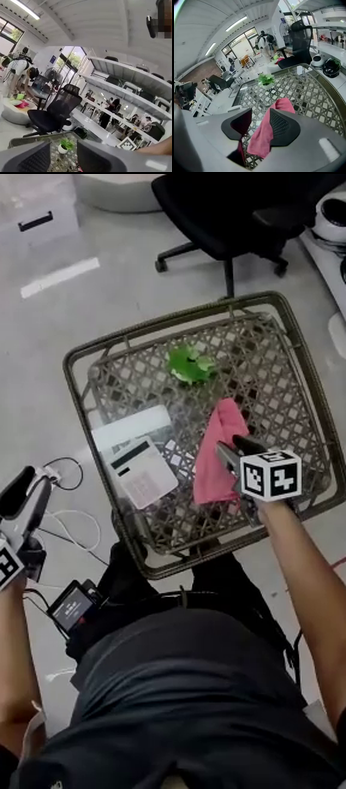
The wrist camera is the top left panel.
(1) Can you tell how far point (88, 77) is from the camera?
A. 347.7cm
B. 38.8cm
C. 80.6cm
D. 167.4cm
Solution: D
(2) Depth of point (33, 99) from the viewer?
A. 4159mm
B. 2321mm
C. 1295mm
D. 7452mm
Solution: B
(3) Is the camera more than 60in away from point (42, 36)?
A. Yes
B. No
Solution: A
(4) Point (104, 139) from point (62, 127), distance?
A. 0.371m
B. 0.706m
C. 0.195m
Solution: B
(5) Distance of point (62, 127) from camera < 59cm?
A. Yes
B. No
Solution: B
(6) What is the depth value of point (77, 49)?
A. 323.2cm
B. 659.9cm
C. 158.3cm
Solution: B
